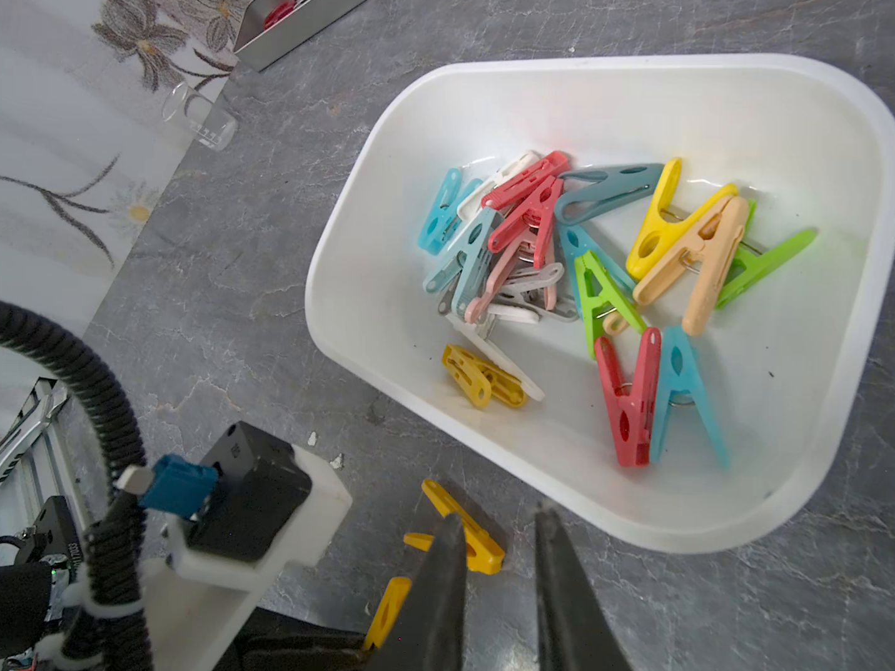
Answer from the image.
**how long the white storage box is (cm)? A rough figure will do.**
roughly 24 centimetres

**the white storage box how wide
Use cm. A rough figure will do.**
roughly 16 centimetres

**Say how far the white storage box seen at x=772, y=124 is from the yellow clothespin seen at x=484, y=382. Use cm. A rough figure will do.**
roughly 16 centimetres

